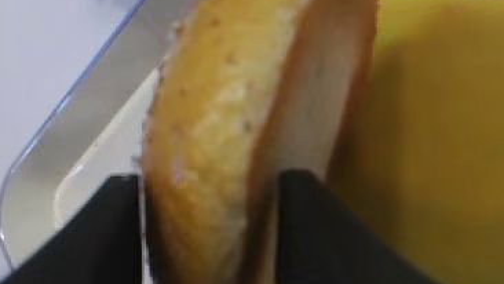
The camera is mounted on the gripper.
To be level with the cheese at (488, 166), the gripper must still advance three centimetres.
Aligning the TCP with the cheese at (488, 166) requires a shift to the right.
